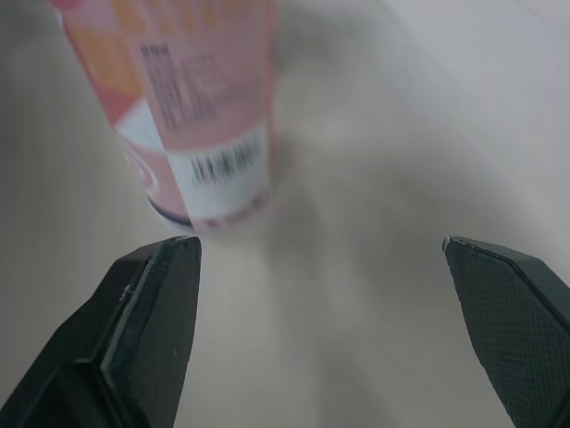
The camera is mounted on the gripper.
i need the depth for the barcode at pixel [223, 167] About 12 cm
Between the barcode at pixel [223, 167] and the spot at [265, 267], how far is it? About 4 cm
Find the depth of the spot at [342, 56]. About 22 cm
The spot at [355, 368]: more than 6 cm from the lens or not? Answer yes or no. Yes
